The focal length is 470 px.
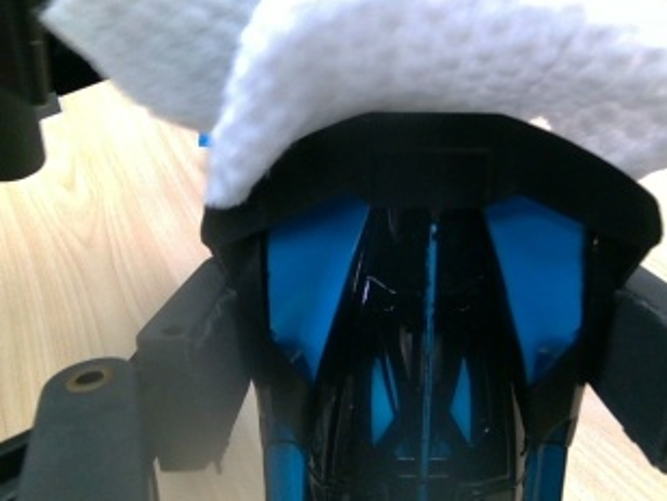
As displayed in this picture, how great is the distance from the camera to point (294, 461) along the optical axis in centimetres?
8.0

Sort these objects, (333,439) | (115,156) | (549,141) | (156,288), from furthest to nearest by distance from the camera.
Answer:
(115,156) > (156,288) > (333,439) > (549,141)

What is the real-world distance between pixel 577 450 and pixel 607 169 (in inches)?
6.08

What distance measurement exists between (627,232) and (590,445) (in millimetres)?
146

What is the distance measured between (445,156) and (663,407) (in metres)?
0.048

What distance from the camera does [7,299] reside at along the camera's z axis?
29.2 cm

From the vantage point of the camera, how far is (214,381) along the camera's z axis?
72mm

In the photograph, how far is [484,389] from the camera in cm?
7.9

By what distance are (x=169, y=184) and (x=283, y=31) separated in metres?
0.301

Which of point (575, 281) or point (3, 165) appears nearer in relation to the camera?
point (575, 281)

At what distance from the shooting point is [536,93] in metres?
0.060

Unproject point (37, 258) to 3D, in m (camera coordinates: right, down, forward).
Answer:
(-0.188, 0.005, 0.313)

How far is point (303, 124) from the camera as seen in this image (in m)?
0.072

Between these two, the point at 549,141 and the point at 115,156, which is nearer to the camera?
the point at 549,141

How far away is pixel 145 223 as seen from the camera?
318mm

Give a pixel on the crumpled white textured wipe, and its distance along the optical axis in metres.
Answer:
[432,55], 0.064 metres

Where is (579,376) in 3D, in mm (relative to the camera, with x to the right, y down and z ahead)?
(41, 21, 76)

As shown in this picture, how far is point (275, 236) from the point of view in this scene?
2.92 inches
